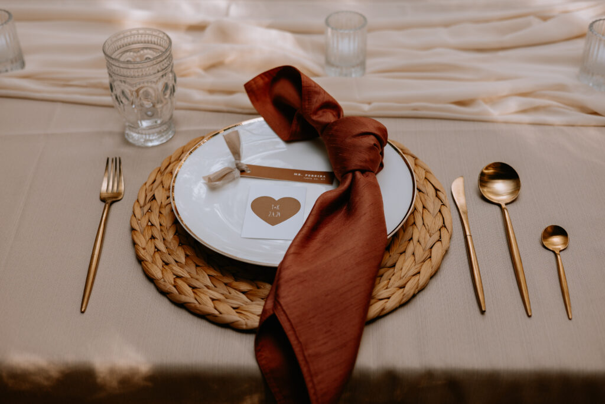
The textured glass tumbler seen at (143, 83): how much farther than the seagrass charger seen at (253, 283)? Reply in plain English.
Something like 14.0 centimetres.

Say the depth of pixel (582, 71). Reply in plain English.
108.8 centimetres from the camera.

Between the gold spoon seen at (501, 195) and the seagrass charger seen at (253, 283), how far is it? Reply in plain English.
29.9 centimetres or so.

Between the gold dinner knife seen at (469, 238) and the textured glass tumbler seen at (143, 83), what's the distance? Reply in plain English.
roughly 41.7 centimetres

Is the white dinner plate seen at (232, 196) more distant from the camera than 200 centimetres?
no

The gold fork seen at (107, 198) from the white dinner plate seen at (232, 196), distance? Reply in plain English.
About 15.0 centimetres apart.

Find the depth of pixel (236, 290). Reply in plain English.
The depth is 81.3 centimetres.

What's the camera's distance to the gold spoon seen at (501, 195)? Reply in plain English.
About 90.9 centimetres.

